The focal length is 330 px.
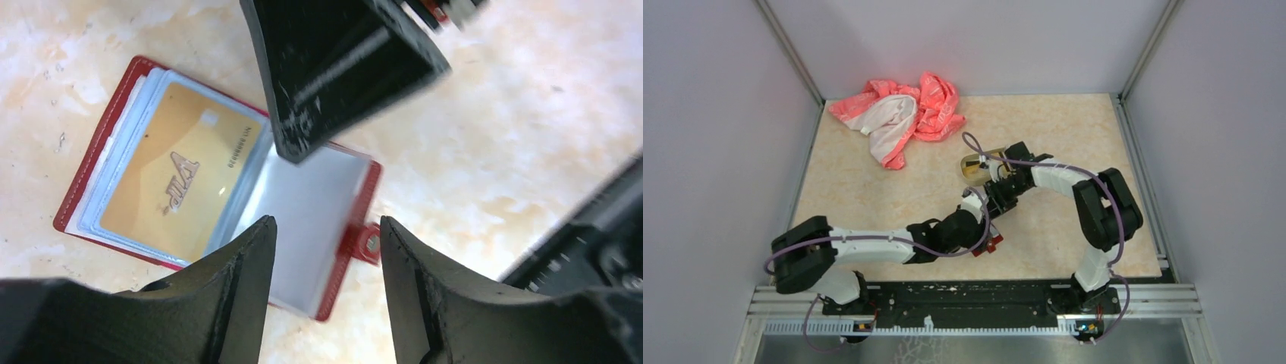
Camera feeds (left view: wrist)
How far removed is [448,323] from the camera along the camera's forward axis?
6.5 cm

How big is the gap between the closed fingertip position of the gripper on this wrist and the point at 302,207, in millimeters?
46

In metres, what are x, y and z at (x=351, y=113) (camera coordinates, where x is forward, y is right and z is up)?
(0.123, 0.009, 0.026)

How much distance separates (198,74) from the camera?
192 mm

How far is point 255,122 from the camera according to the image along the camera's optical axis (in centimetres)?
18.6

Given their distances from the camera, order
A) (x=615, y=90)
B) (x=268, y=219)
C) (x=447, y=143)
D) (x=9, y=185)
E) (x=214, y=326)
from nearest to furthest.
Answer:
1. (x=214, y=326)
2. (x=268, y=219)
3. (x=9, y=185)
4. (x=447, y=143)
5. (x=615, y=90)

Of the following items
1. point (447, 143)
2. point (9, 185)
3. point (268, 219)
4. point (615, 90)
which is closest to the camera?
point (268, 219)

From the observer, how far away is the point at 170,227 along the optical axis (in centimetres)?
17.5

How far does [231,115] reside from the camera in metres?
0.183

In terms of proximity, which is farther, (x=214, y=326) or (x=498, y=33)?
(x=498, y=33)

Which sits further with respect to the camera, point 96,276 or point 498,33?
point 498,33

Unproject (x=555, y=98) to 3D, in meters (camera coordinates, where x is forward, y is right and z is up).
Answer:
(0.252, 0.178, 0.065)

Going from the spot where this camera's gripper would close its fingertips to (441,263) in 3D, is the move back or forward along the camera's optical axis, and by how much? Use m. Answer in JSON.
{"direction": "back", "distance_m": 0.058}

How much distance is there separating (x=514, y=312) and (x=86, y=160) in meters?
0.204

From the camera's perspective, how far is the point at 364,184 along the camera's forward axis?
0.193m

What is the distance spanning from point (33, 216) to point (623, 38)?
0.437 meters

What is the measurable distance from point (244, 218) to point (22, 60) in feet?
0.471

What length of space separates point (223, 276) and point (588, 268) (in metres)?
0.284

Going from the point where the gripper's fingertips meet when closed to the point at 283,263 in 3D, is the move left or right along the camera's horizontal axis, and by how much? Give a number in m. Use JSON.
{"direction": "left", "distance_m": 0.025}

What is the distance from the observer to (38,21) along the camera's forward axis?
175 millimetres

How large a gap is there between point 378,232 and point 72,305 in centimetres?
17.9

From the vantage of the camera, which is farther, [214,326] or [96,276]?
[96,276]

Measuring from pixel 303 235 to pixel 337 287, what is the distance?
3.9 cm

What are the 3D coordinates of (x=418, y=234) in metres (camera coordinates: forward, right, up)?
(0.220, 0.061, -0.035)

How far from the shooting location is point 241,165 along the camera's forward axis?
184 mm

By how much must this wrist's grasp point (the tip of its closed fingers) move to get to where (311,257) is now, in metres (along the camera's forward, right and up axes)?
(0.044, -0.009, -0.025)

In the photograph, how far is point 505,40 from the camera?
0.799 feet
